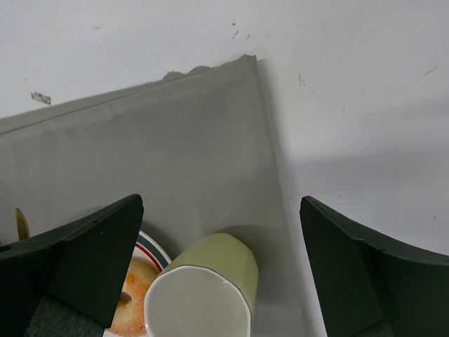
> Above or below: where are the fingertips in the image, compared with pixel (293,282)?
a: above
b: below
a
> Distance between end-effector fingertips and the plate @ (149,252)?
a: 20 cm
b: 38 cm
a
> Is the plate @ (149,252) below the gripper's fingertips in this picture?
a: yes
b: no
a
